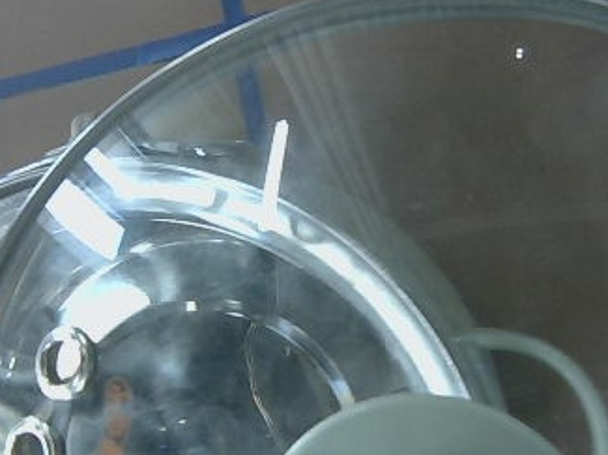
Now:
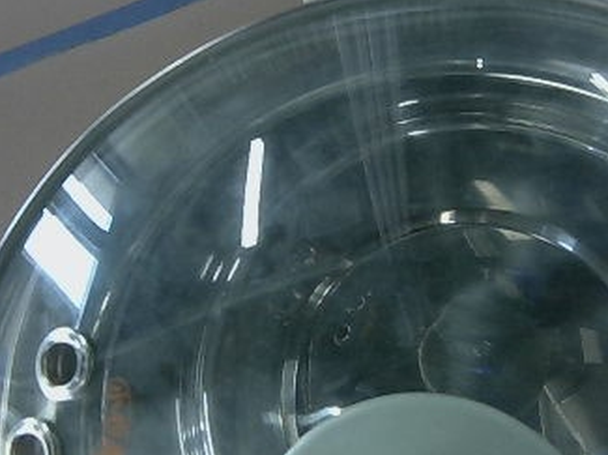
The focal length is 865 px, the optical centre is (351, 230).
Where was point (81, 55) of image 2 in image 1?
out of view
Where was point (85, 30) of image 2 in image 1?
out of view
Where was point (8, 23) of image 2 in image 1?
out of view
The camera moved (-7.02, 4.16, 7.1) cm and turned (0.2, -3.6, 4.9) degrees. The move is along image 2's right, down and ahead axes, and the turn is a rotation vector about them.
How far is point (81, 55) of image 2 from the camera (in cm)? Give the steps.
Same point in image 1: out of view, so can't triangulate
Depth by eye ≈ 37.1 cm
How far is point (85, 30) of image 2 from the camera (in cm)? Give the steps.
Same point in image 1: out of view, so can't triangulate
Depth by eye ≈ 37.1 cm
